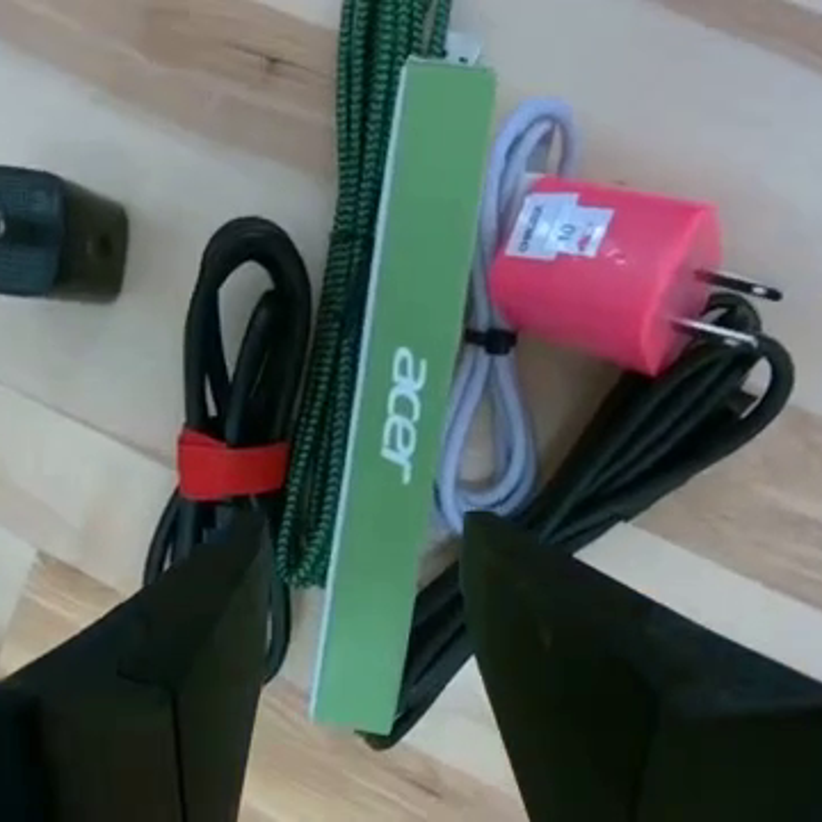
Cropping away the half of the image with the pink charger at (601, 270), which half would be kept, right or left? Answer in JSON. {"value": "left"}
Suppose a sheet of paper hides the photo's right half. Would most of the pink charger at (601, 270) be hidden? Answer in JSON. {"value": "yes"}
